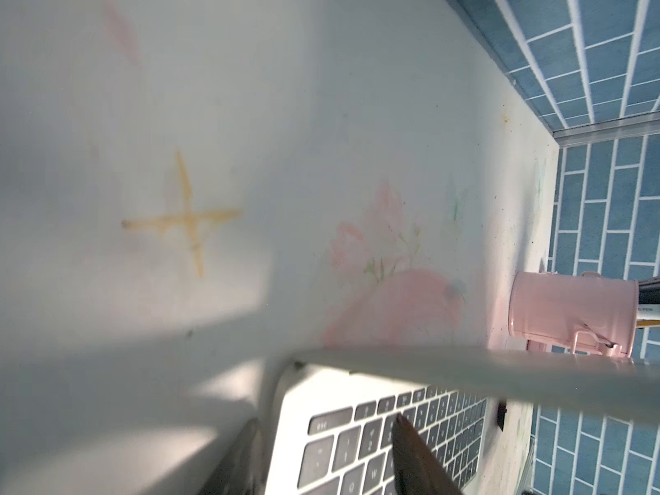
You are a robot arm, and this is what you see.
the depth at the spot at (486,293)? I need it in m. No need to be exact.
~0.27 m.
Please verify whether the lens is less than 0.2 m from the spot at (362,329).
Yes.
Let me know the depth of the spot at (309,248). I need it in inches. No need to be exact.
~4 in.
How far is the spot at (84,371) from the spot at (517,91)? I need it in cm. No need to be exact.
~43 cm.
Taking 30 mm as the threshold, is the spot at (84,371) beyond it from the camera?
Yes.
